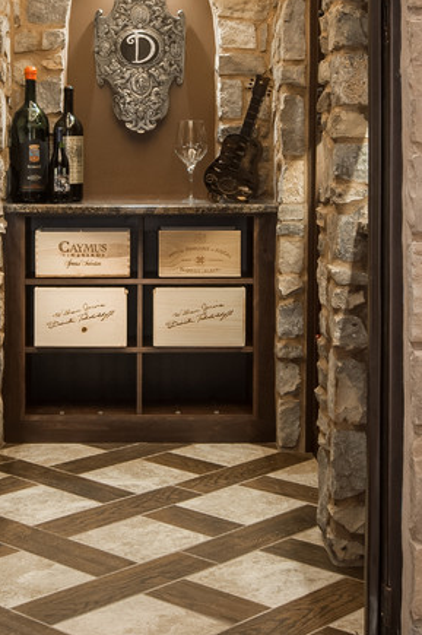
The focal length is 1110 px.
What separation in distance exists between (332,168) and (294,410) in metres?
1.42

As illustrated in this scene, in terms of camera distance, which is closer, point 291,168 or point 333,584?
point 333,584

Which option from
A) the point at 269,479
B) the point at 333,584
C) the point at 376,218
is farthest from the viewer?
the point at 269,479

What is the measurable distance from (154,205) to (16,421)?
1008mm

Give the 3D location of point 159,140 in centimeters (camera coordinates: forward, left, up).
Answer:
(477, 22, 76)

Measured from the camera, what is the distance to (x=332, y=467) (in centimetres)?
326

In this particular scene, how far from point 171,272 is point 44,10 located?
4.08ft

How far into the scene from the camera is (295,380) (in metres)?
4.36

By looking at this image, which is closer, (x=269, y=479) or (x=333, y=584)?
(x=333, y=584)

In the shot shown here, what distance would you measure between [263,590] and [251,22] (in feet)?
8.22

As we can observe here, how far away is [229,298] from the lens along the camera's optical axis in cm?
447

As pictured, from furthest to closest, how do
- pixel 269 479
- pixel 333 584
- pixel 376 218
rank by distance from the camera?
pixel 269 479, pixel 333 584, pixel 376 218

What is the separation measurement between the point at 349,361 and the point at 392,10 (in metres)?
1.56

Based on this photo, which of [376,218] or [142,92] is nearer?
[376,218]

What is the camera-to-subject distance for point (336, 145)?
317cm

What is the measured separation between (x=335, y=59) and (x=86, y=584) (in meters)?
1.61

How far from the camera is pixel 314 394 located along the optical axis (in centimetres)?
437

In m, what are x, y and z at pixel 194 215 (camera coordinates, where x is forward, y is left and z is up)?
(4.38, 0.06, 0.40)

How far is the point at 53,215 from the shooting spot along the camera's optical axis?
4.34m

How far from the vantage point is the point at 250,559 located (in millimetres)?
3331

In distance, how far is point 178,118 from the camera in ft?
15.6

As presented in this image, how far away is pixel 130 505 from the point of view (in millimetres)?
3764

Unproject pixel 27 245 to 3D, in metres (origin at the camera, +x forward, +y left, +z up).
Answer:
(4.38, 0.73, 0.28)
